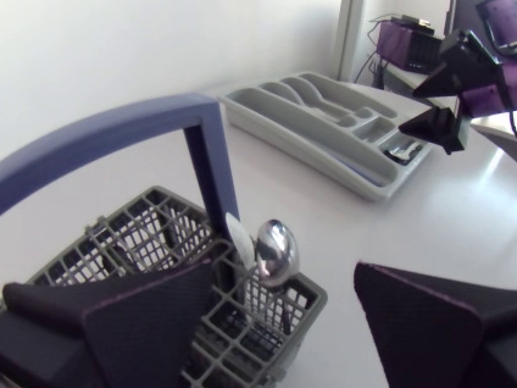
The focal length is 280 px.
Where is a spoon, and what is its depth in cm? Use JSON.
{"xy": [276, 251], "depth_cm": 12.7}
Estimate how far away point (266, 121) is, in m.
0.43
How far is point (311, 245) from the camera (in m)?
0.32
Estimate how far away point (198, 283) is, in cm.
9.0
